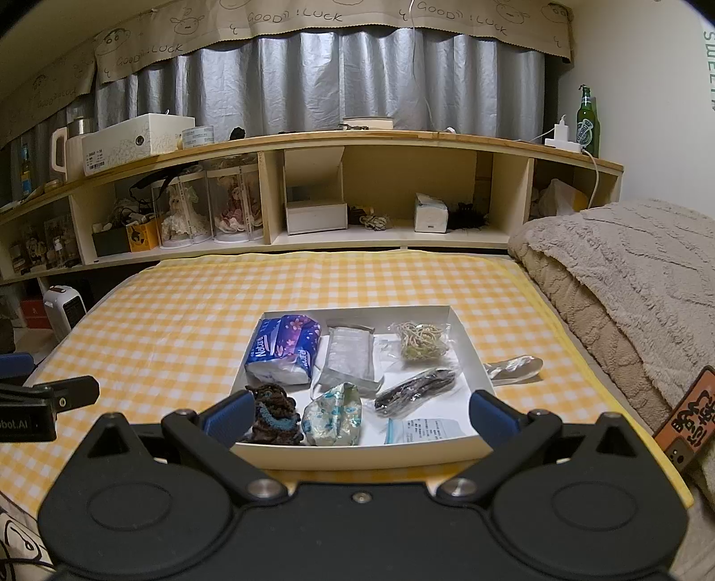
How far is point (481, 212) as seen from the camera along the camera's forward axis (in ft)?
3.478

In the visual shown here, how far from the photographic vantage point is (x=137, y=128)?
614mm

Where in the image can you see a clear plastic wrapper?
(514, 369)

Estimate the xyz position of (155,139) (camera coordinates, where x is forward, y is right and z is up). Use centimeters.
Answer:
(66.1, -55.1, 45.0)

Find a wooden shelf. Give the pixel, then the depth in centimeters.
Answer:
[358,139], 72.0 centimeters

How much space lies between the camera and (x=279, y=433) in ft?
1.115

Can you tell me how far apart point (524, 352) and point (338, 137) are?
61.8cm

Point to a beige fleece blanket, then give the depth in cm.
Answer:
(626, 286), 44.1 cm

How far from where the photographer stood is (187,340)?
539 mm

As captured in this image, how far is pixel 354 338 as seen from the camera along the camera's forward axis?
518mm

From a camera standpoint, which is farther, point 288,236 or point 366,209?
point 366,209

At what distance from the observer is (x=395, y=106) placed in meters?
0.950

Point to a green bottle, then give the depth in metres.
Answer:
[588, 121], 0.776 metres

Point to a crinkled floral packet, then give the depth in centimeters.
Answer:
(333, 416), 34.5 centimeters

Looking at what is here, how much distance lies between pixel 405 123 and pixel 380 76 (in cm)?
18.8

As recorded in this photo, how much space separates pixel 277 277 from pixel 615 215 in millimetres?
755

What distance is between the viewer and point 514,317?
0.604m

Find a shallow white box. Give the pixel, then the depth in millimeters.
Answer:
[469,353], 459 millimeters

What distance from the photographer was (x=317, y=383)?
461mm

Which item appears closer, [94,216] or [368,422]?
[368,422]

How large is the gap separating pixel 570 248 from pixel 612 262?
4.46 inches

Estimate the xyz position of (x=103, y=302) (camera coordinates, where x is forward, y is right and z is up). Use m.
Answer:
(0.626, -0.636, 0.019)

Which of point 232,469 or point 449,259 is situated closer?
point 232,469
